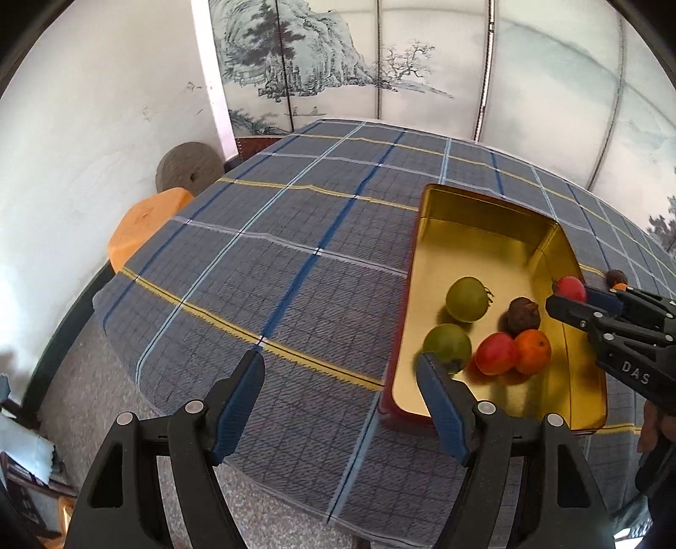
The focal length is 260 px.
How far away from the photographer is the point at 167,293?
0.776 ft

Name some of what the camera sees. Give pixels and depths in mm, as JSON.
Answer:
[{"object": "dark brown fruit", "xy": [524, 316], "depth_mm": 177}]

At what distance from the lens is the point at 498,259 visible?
9.62 inches

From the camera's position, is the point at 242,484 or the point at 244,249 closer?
the point at 242,484

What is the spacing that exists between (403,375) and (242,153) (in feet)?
5.854

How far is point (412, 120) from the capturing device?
88.5 cm

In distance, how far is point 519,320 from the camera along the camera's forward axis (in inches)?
7.06

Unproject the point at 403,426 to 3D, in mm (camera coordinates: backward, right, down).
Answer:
(-141, 40, 87)

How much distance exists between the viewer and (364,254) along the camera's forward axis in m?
0.257

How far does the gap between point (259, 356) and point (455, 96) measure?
1.014 m

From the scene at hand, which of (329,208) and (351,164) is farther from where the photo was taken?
(351,164)

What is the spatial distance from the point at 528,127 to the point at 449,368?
0.925 m

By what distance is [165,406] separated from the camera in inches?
6.42

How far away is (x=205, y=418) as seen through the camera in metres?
0.066

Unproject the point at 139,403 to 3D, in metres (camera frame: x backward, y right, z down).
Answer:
(-0.162, -0.177, 0.104)

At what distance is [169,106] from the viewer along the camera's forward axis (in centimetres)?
96.8

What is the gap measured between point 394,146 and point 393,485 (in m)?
0.506

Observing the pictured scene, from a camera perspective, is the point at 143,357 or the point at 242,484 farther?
the point at 143,357
